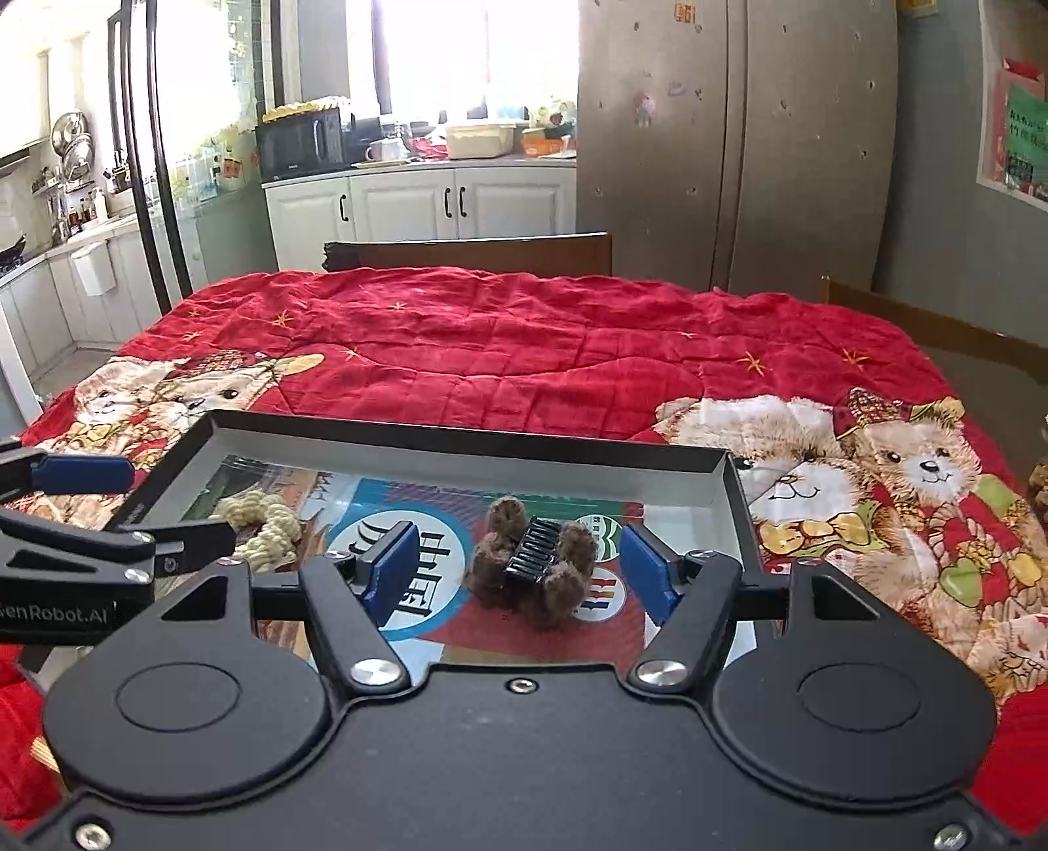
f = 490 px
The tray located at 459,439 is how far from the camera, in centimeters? Around 25.8 cm.
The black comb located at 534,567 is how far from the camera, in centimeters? Around 18.7 cm.
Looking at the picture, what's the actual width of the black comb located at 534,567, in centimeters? Around 1.7 cm.
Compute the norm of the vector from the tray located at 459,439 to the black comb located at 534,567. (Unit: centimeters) Around 9.4 cm.
